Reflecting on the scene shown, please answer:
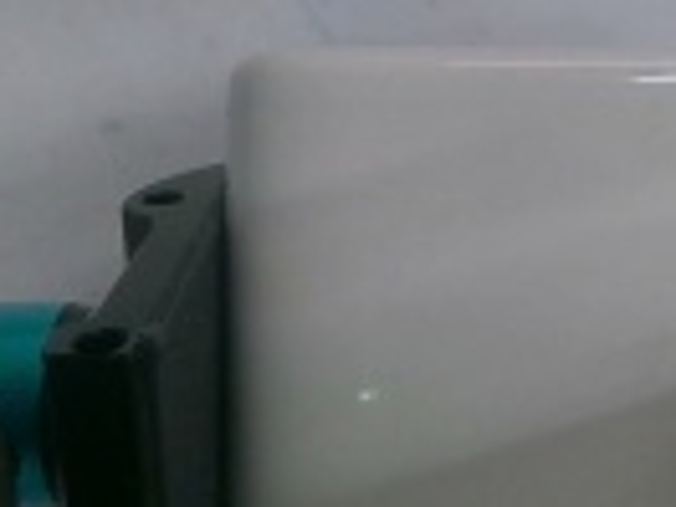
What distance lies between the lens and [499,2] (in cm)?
12.9

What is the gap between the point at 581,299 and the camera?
8.4 cm

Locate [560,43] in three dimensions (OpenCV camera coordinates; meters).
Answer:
(0.026, -0.025, 0.129)

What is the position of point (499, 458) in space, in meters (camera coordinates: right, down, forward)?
(0.012, 0.016, 0.084)

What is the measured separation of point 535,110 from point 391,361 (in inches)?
0.87

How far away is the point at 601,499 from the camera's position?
0.276 ft

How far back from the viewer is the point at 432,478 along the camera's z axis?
0.085 m

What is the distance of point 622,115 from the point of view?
0.084 m

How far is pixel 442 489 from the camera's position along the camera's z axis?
85mm

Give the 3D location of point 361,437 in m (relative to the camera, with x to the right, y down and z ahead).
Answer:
(0.002, 0.014, 0.086)

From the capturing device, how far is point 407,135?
0.283 ft

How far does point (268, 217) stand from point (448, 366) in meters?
0.018

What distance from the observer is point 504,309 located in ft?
0.276

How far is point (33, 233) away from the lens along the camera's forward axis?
0.428 feet

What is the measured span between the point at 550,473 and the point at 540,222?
1.9 cm
